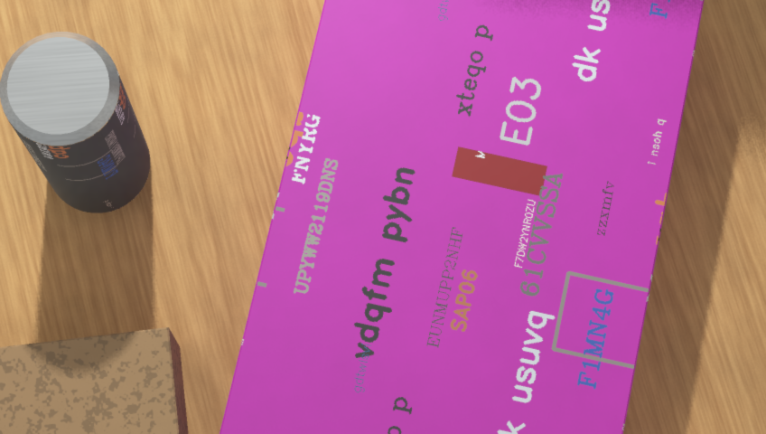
- Tell me how far into the scene the can seen at (76, 120) sits, measured from the camera.
[1] 369 millimetres
[2] 259 millimetres
[3] 752 millimetres
[4] 527 millimetres
- 3
- i need the depth for point (421, 182)
[1] 470 millimetres
[2] 829 millimetres
- 2
- Between the can seen at (76, 120) and point (421, 182), how far is it?
[1] 174 millimetres
[2] 249 millimetres
[3] 357 millimetres
- 1
- Estimate the distance from the camera to point (90, 356).
[1] 1464 millimetres
[2] 803 millimetres
- 2
